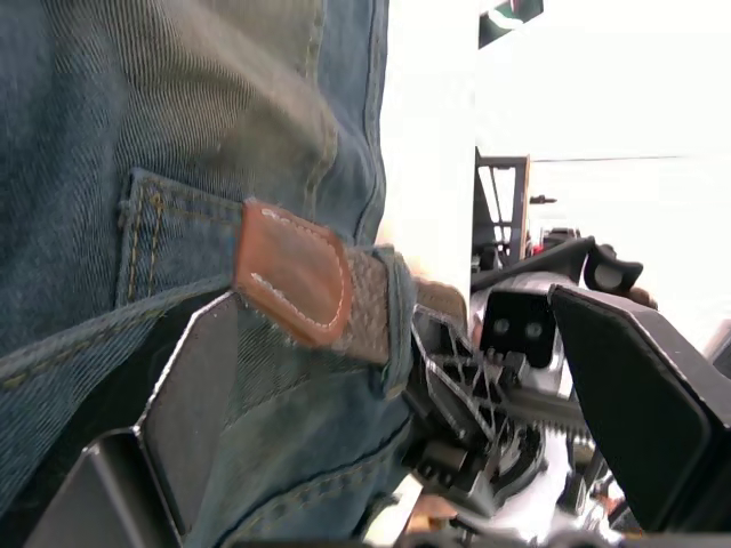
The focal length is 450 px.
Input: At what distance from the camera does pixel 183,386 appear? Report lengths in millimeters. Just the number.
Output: 70
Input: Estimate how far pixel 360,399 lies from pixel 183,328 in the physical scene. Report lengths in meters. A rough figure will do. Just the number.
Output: 0.11
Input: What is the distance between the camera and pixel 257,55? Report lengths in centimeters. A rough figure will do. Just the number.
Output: 15
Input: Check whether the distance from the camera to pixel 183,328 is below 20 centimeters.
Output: yes
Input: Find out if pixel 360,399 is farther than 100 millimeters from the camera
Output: yes
